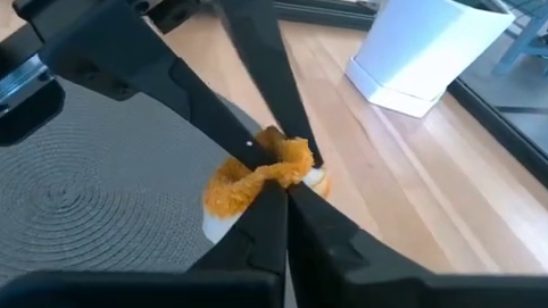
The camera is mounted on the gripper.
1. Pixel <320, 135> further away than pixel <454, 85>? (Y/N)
N
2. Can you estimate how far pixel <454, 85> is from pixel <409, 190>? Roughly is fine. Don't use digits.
twenty-six centimetres
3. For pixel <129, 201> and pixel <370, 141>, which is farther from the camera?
pixel <370, 141>
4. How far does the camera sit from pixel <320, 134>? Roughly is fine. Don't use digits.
thirty-nine centimetres
